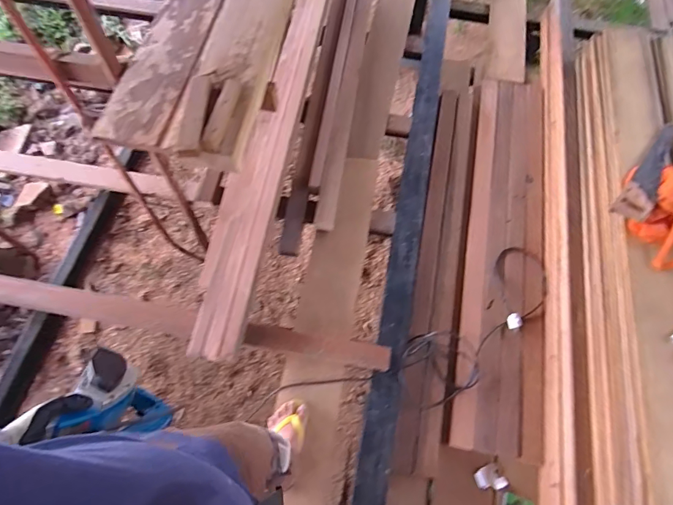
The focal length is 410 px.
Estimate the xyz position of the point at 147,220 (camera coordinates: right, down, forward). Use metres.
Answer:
(-1.177, -0.201, 2.597)

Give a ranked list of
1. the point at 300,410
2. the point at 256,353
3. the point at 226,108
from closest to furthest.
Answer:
the point at 226,108
the point at 300,410
the point at 256,353

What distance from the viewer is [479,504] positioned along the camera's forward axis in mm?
1242

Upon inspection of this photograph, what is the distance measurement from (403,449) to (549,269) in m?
0.82

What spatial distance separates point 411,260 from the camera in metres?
1.46

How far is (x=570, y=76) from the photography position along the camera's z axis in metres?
1.85

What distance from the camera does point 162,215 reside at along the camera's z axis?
8.531ft

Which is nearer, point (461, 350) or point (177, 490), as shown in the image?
point (177, 490)

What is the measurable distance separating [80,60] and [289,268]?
1527 millimetres

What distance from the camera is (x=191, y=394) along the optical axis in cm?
217.0

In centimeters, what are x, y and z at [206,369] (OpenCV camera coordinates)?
(-69.8, 63.4, 222.8)

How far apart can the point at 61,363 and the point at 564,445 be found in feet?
8.13

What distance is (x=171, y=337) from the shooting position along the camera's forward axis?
2.30 m

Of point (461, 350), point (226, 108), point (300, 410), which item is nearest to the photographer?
point (226, 108)

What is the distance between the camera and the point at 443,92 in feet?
6.41

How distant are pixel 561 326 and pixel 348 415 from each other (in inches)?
46.03

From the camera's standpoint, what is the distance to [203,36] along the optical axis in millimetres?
1127

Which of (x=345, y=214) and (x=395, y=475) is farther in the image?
(x=345, y=214)

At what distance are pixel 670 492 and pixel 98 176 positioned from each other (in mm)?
2133

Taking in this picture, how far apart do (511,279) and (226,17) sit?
126.2cm

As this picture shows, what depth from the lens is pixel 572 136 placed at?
1676 mm

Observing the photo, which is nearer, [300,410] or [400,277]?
[300,410]

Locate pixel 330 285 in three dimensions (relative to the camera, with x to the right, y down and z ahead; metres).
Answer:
(-0.020, 0.119, 1.454)
